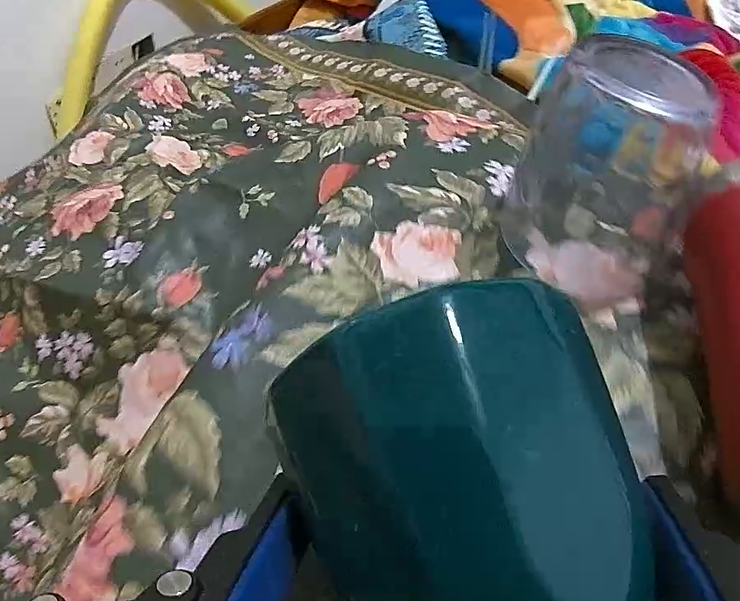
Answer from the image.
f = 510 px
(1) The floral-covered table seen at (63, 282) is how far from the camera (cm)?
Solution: The depth is 23.0 centimeters.
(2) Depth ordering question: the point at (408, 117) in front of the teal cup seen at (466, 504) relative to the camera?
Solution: No
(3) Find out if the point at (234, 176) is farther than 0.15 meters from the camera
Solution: Yes
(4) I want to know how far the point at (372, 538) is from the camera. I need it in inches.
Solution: Maybe 3.1 inches.
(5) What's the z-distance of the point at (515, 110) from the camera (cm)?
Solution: It's about 38.2 centimeters away.
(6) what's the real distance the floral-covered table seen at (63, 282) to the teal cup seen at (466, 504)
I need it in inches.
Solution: Somewhere around 9.5 inches.
